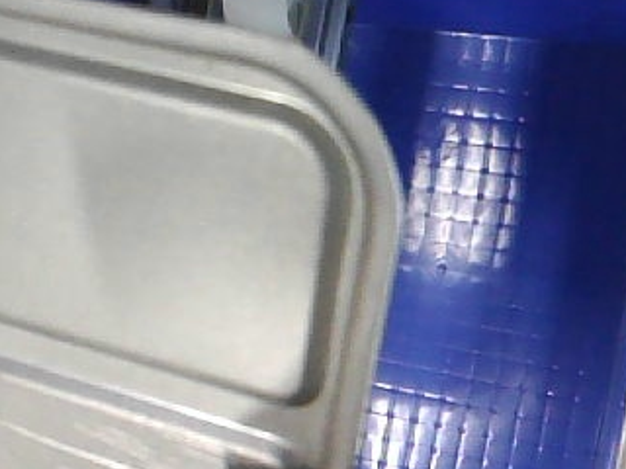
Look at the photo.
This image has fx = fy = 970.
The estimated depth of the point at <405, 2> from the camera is seventy-six centimetres.
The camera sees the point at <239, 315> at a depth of fourteen centimetres.
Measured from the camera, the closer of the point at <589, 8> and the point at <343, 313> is the point at <343, 313>.
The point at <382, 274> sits thirteen centimetres from the camera.
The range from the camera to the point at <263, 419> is fourteen centimetres.
